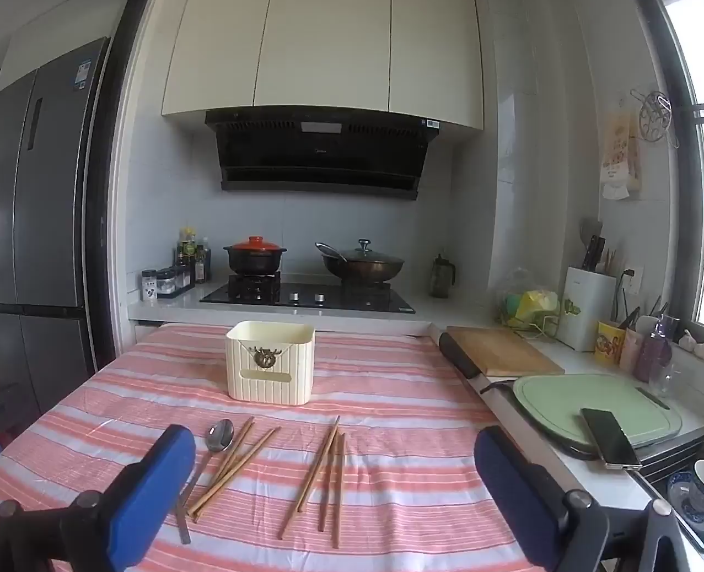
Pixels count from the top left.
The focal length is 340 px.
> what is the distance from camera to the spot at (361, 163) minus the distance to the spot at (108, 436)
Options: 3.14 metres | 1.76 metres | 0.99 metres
0.99 metres
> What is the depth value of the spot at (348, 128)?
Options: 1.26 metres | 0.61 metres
1.26 metres
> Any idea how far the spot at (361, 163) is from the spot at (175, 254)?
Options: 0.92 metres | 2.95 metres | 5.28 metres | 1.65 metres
0.92 metres
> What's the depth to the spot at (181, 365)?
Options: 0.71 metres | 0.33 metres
0.71 metres
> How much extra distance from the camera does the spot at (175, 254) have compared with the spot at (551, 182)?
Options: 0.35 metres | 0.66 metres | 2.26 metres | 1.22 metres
0.35 metres
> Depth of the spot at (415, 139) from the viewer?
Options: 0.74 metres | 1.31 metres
1.31 metres
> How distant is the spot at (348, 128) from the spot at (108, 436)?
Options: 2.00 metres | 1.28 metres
1.28 metres
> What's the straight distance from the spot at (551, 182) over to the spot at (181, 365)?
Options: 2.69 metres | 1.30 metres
1.30 metres
